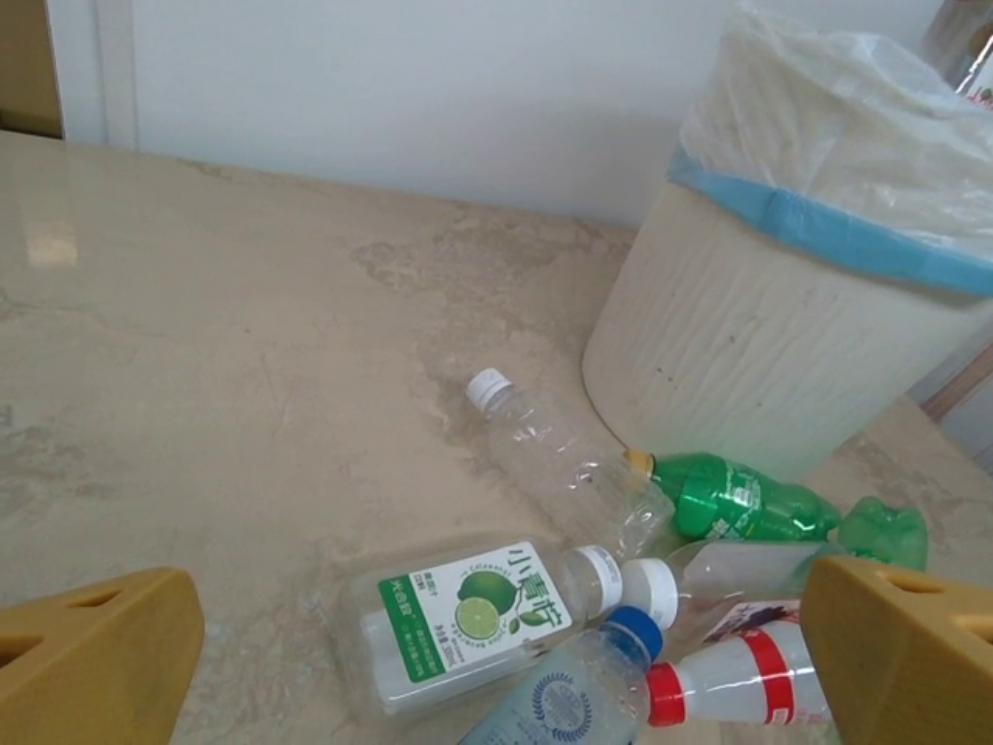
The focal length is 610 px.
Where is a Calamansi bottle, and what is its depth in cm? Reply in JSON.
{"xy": [436, 627], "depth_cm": 29.2}
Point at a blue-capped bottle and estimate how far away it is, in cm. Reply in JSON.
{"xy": [584, 694], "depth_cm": 27.7}
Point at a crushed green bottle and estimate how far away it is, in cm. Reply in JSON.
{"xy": [722, 497], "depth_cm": 41.0}
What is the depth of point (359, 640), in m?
0.287
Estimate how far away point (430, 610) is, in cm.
29.8
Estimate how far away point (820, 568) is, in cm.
8.9
